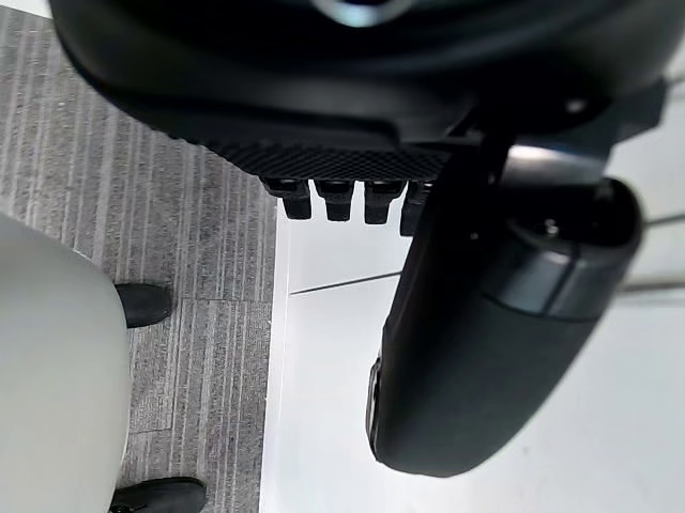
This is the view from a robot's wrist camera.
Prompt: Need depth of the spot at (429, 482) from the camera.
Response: 7.9 inches

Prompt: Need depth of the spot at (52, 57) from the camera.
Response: 19.1 inches

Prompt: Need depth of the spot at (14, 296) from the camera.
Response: 5.4 inches

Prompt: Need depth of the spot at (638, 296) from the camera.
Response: 4.5 inches

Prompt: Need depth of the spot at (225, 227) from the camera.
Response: 22.8 inches

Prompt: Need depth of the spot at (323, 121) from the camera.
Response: 1.8 inches

